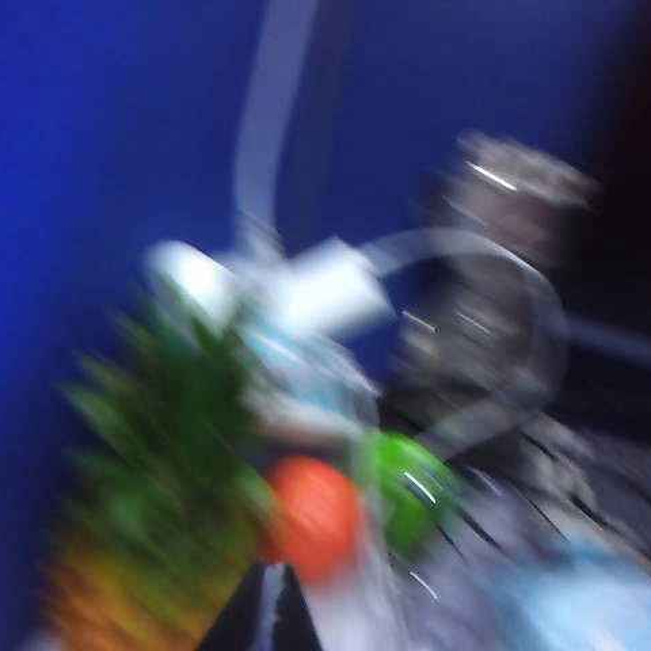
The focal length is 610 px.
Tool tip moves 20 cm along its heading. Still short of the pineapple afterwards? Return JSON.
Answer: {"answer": false}
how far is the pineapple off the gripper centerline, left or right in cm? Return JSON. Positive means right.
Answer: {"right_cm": -7}
